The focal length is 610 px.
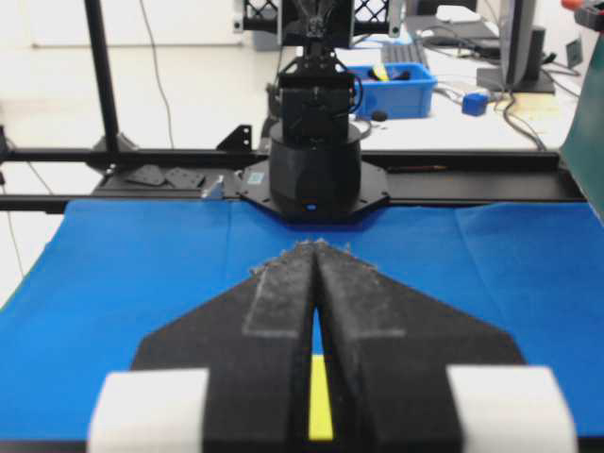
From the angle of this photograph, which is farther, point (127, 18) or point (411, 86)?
point (127, 18)

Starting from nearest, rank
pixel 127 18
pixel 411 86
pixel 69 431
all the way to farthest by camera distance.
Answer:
pixel 69 431 < pixel 411 86 < pixel 127 18

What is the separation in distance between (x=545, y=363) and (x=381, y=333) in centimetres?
52.5

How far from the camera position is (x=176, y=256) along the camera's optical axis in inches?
27.28

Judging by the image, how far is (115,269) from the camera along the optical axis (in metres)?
0.67

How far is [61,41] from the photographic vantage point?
3.55 metres

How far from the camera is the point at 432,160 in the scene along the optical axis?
91.8 cm

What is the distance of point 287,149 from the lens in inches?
29.71

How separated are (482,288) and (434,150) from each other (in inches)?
13.04

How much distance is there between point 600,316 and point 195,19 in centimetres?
331.2

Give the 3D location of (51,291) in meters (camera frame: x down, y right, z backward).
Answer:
(0.058, -0.254, -0.632)

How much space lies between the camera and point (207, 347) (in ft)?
0.27

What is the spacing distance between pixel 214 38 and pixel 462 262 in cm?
319.5

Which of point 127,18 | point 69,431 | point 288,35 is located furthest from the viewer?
point 127,18

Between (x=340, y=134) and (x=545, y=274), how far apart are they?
11.34 inches

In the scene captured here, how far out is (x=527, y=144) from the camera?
1023 mm

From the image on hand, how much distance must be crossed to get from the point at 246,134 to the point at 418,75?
52.7 centimetres

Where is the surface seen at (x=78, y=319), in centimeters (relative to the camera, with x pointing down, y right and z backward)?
(8.2, -21.3, -59.5)

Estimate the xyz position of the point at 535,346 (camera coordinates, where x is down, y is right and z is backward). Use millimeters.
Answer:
(104, 222, -573)

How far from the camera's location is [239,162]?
3.003ft

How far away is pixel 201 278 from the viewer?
2.157 ft

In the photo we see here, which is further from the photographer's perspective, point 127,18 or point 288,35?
point 127,18

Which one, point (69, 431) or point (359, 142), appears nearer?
point (69, 431)
